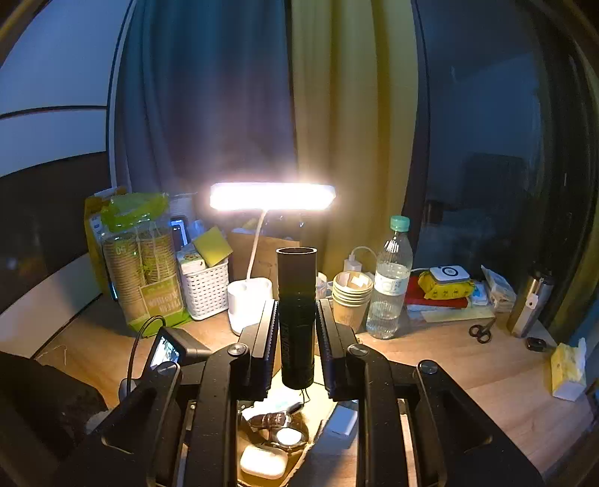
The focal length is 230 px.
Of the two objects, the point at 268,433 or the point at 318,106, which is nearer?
the point at 268,433

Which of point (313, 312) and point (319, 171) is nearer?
point (313, 312)

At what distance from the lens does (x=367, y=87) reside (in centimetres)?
39.0

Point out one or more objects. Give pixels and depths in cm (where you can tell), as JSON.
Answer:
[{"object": "black flashlight", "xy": [296, 311], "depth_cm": 11.1}, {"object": "white earbud case", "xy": [264, 463]}]

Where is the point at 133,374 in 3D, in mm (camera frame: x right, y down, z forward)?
(-284, 224, 280)

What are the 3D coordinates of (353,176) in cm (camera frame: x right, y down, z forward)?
(12.8, -15.3, 48.4)

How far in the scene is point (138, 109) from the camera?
0.44 metres

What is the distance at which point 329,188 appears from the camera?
0.29 metres

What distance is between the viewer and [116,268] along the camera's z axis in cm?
30.6

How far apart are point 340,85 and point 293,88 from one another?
0.331 ft

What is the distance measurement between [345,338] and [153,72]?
2.364 feet

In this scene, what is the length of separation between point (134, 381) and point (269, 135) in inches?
19.62

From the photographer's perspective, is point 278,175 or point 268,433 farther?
point 278,175

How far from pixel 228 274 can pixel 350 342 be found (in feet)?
1.51

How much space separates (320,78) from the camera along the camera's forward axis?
391 mm

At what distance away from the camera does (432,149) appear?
517 mm

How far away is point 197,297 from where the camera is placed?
1.379ft

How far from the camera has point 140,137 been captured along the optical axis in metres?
0.48
